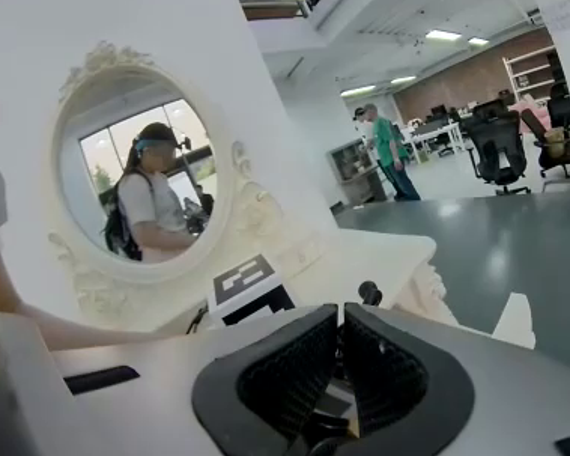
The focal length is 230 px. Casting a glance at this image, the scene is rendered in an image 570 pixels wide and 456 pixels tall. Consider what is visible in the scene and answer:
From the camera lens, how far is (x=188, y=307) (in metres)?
0.563

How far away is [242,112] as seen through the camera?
2.158 feet

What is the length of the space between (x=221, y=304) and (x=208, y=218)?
1.803ft

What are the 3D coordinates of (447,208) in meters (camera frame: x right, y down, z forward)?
(1.728, -0.173, 2.039)

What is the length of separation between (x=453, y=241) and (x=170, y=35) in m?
2.082

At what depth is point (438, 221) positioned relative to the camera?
6.281 feet

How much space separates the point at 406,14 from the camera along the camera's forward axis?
6.536ft

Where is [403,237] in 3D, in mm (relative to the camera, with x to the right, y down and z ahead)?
(291, 28, 515)

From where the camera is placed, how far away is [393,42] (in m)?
2.620

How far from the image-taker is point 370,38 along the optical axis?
247.8 cm

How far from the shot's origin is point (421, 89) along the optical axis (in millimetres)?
4026

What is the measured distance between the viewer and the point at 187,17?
0.556m

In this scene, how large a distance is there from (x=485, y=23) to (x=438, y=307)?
523.4cm

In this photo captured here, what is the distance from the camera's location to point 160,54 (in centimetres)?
53.7

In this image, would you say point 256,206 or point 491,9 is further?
point 491,9

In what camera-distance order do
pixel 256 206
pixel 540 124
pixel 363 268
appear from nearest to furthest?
pixel 363 268 < pixel 256 206 < pixel 540 124

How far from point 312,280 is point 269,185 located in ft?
1.034

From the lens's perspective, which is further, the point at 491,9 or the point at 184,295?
the point at 491,9

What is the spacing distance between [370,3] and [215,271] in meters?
2.607

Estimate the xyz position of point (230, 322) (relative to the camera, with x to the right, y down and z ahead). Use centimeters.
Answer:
(-4.0, 6.8, 16.3)

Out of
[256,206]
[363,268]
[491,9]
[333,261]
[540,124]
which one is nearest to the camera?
[363,268]

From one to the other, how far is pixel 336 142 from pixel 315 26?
194.0 cm

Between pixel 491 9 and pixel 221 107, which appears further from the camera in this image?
pixel 491 9
